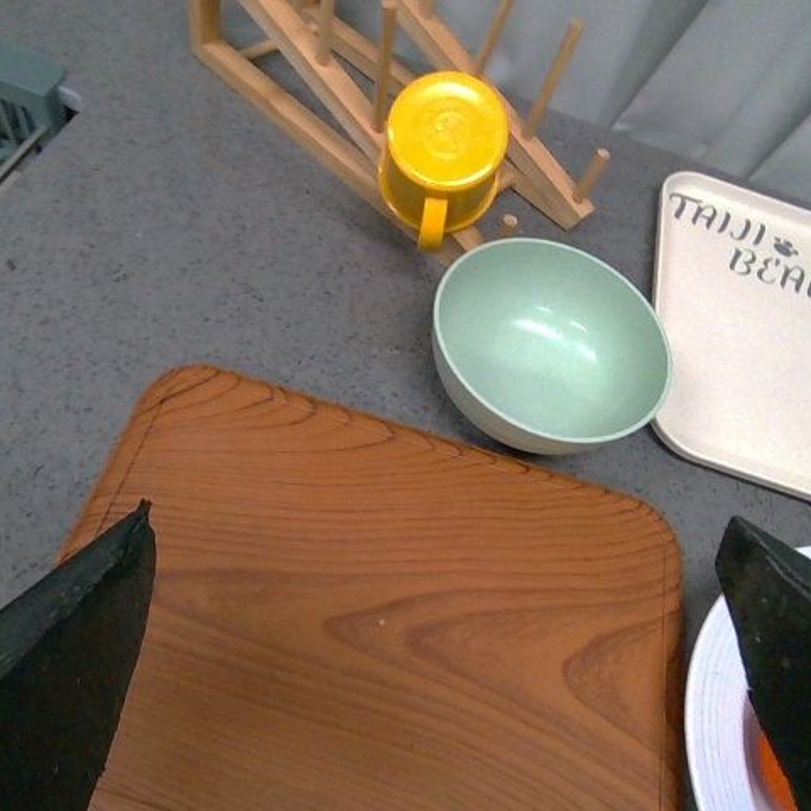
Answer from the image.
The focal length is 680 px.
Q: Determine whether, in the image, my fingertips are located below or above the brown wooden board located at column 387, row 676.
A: above
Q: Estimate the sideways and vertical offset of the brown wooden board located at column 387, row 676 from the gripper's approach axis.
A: 0.1 inches left; 7.5 inches down
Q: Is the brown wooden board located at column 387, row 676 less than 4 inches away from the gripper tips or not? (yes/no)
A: no
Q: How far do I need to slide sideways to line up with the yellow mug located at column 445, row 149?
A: 1.2 inches right
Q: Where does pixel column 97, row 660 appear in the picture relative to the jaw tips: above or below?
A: below
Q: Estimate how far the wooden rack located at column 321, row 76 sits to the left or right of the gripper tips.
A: 1.6 inches left
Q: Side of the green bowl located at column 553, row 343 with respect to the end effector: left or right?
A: right
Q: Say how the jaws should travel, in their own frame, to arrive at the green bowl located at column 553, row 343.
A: 4.1 inches right; 4.1 inches down; 12.2 inches forward
